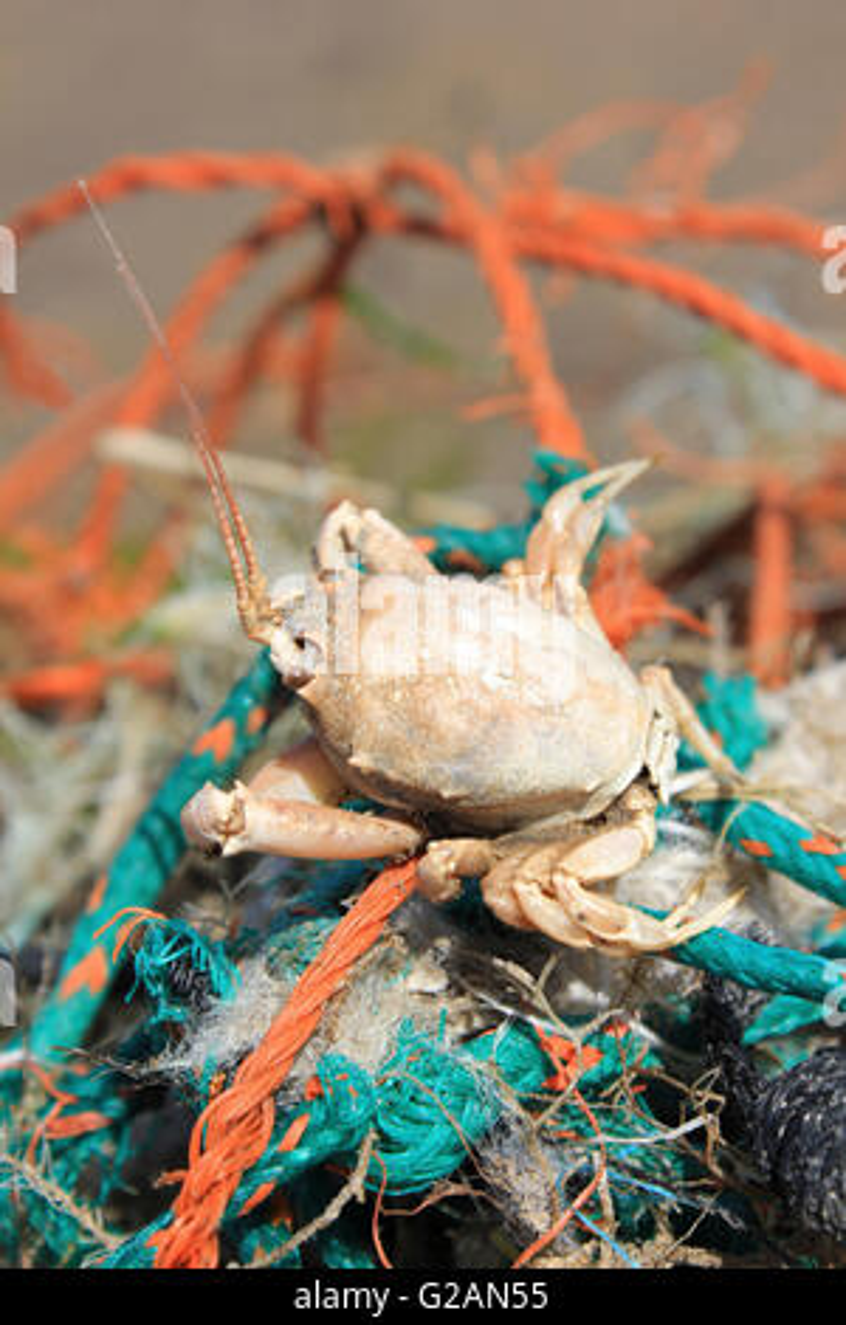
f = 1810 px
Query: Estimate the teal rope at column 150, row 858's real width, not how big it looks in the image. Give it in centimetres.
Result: Around 0.6 centimetres.
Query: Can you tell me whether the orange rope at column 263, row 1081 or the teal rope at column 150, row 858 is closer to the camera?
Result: The orange rope.
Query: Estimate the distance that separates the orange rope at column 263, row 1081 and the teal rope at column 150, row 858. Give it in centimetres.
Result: Around 4.2 centimetres.
